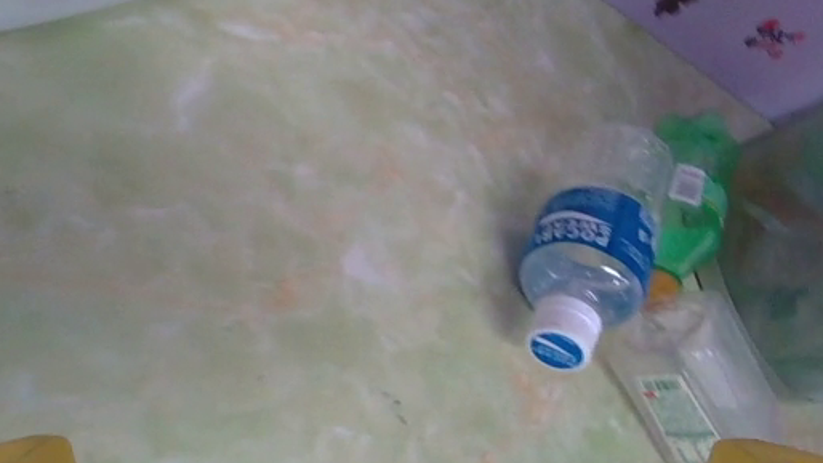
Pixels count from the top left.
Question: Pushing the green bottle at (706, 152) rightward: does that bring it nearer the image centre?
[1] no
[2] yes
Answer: 1

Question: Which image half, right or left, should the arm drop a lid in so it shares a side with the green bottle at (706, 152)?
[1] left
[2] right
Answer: 2

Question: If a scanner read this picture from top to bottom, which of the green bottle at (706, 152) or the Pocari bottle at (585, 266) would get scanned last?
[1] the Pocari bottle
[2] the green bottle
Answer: 1

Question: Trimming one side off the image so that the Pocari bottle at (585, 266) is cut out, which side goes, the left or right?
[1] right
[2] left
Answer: 1

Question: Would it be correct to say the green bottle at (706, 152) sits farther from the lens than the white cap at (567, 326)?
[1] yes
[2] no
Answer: 1

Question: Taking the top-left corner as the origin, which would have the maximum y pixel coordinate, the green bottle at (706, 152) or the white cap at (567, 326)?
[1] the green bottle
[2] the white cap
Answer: 2

